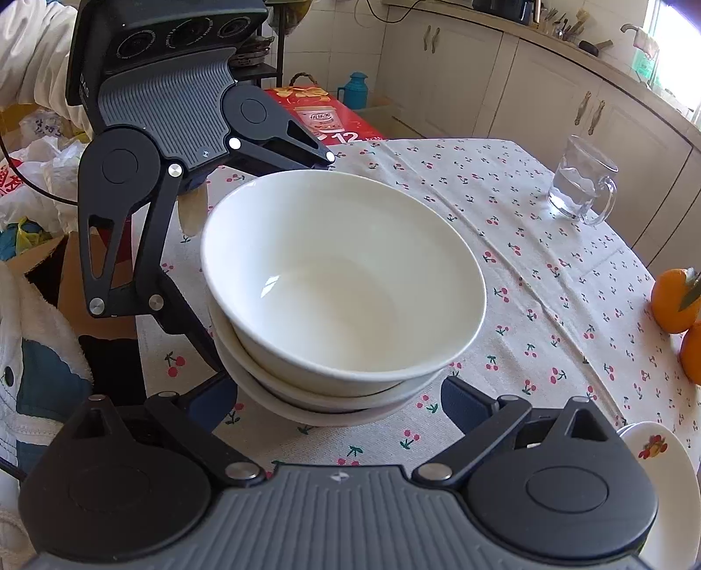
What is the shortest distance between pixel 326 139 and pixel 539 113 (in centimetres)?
102.0

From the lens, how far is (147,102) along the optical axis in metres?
0.122

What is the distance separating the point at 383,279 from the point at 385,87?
76.20 inches

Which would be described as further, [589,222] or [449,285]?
[589,222]

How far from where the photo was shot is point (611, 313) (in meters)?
0.259

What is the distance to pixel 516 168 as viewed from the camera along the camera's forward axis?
1.362ft

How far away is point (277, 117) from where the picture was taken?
18.0cm

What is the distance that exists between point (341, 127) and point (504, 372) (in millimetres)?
437

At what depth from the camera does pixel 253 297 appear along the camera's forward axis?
0.132 metres

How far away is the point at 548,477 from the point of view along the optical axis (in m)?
0.047

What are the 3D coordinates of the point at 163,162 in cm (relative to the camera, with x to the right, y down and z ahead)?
(-8.7, -6.9, 13.5)

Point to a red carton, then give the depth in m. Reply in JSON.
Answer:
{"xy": [329, 116], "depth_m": 0.498}

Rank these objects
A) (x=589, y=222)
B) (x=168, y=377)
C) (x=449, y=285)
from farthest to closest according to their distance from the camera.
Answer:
1. (x=589, y=222)
2. (x=168, y=377)
3. (x=449, y=285)

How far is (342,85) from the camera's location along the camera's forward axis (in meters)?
1.579

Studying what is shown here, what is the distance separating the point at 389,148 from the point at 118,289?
0.359 metres

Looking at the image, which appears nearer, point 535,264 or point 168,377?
point 168,377

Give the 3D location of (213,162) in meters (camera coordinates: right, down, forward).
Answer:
(-0.066, -0.073, 0.152)

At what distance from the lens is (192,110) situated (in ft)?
0.461
